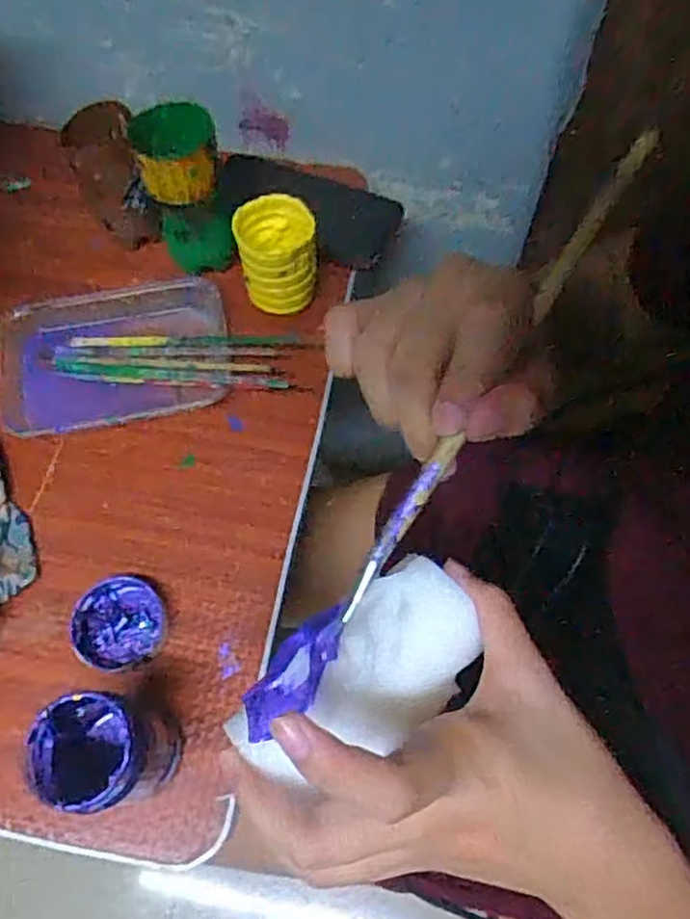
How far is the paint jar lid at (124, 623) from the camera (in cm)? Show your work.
Edge pixels: (69, 623), (167, 623)
Physical size across the view ≈ 6.4 cm
Apparent size = 167 - 69 = 98 px
Focal length ≈ 700 px
Distance = focal length * physical size / apparent size = 700 * 6.4 / 98 = 45.7 cm
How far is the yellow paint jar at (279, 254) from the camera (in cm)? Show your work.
Edge pixels: (276, 193), (275, 315)
Physical size across the view ≈ 9.2 cm
Apparent size = sqrt((276 - 275)^2 + (315 - 193)^2) = 122 px
Distance = focal length * physical size / apparent size = 700 * 9.2 / 122 = 52.8 cm
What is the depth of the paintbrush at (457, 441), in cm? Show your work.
Edge pixels: (653, 130), (338, 618)
Physical size across the view ≈ 20.0 cm
Apparent size = sqrt((653 - 338)^2 + (618 - 130)^2) = 581 px
Distance = focal length * physical size / apparent size = 700 * 20.0 / 581 = 24.1 cm
